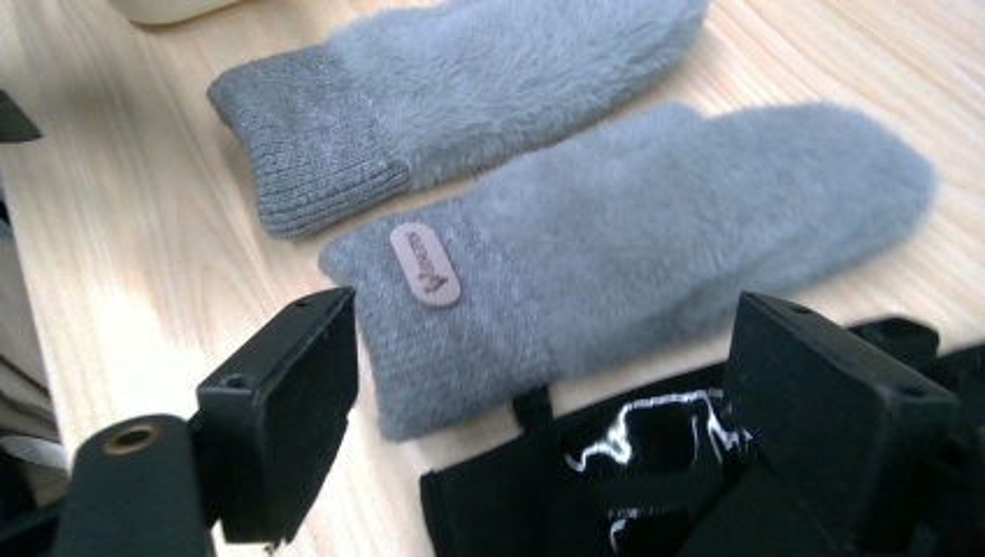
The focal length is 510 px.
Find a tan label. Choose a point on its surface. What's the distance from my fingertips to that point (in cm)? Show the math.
Where the fingertips would meet: at (531, 307), depth ≈ 11.2 cm
Tan label: at (426, 263), depth ≈ 16.9 cm
Ahead = object depth - fingertip depth = 16.9 - 11.2 = 5.7 cm
Right of the fingertips ≈ -3.1 cm
Down from the fingertips ≈ -1.2 cm
Straight-line distance = sqrt(ahead^2 + right^2 + down^2) = sqrt(5.7^2 + (-3.1)^2 + (-1.2)^2) = 6.6 cm
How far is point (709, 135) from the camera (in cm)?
19.7
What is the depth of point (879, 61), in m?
0.249
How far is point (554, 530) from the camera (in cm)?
15.4
